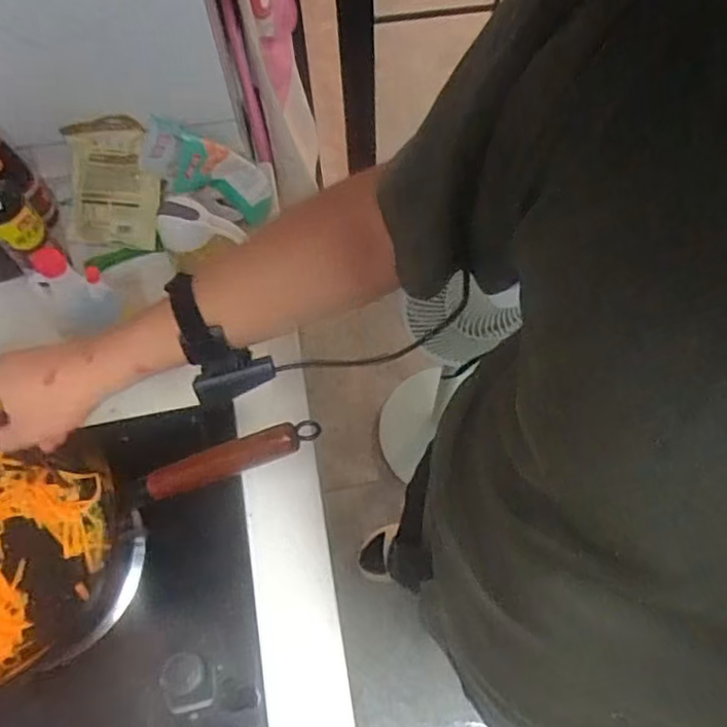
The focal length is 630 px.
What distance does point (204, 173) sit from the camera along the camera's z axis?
92.9cm

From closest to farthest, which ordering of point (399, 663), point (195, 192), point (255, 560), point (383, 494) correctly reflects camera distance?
point (255, 560) < point (195, 192) < point (399, 663) < point (383, 494)

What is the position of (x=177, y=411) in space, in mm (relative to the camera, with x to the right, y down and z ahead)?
(-246, 63, 860)

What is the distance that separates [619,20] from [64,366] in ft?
1.530

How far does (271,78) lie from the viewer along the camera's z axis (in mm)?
1210

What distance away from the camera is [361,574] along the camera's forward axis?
156.3 cm

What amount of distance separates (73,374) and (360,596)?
1193mm

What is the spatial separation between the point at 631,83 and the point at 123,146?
961 mm

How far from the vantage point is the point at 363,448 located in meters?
1.738

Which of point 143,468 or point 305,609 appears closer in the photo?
point 305,609

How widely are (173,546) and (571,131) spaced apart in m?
0.667

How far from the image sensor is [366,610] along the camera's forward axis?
1.534 metres

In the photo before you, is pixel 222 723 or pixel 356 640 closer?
pixel 222 723

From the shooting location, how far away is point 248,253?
1.638ft

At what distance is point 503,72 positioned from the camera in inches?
9.51

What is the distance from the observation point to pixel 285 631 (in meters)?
0.743

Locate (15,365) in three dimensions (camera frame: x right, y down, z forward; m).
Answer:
(-0.281, 0.001, 0.530)

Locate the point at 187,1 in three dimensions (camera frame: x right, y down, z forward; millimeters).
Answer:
(-255, -532, 925)

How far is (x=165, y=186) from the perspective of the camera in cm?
94.4

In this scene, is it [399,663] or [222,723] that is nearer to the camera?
[222,723]

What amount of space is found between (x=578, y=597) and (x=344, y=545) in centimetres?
134.8

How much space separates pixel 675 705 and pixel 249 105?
1205 millimetres

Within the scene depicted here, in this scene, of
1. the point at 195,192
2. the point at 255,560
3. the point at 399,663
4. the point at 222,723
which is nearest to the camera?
the point at 222,723
